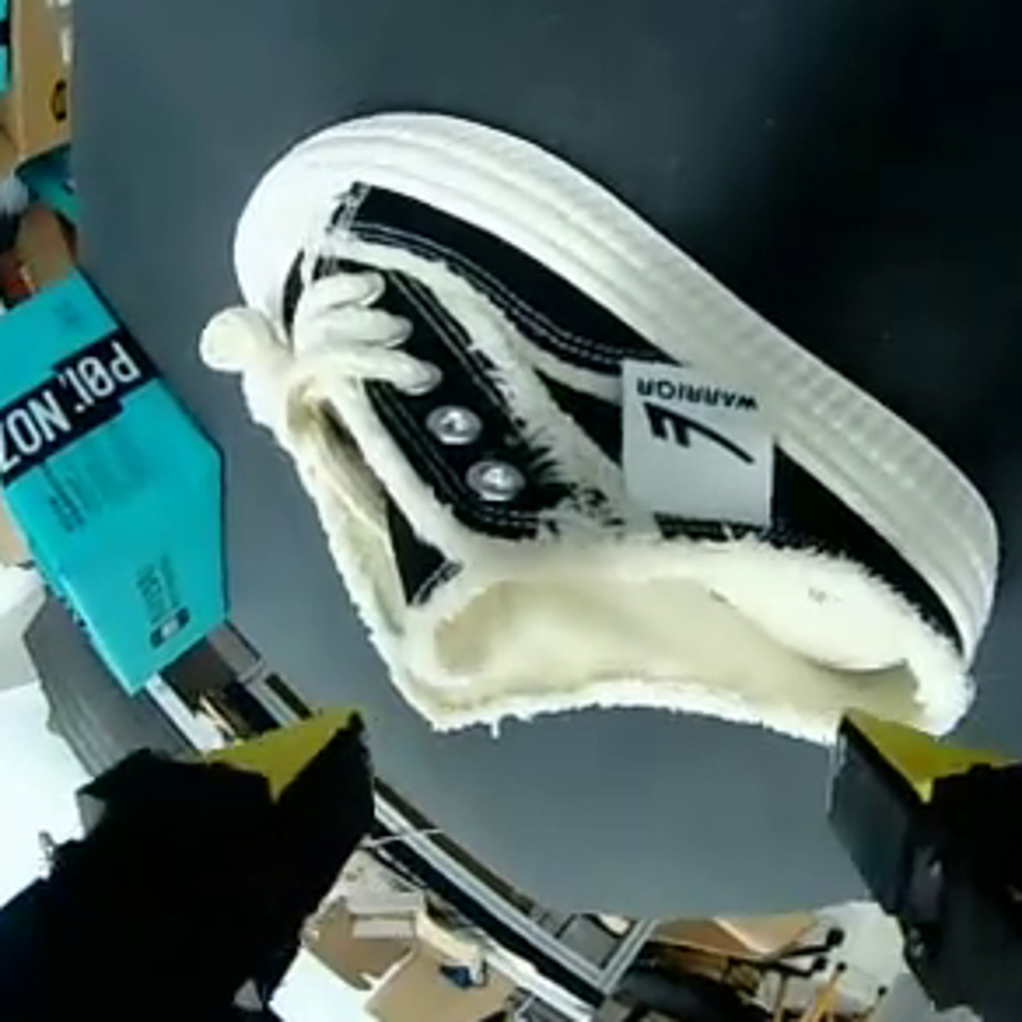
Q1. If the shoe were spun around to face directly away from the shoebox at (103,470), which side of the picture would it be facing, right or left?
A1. right

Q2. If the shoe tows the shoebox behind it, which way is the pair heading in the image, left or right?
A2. right

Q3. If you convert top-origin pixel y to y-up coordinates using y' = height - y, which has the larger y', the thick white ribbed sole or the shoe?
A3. the thick white ribbed sole

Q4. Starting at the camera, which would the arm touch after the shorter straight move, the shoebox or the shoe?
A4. the shoe

